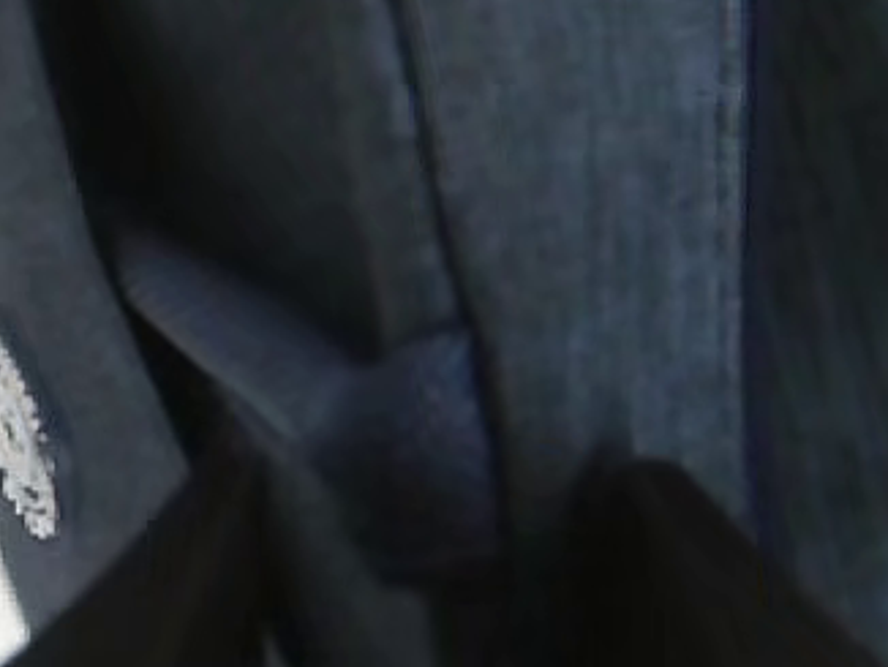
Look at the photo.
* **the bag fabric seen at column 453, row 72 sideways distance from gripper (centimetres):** 0.1 right
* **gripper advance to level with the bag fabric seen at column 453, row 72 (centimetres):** 0.7
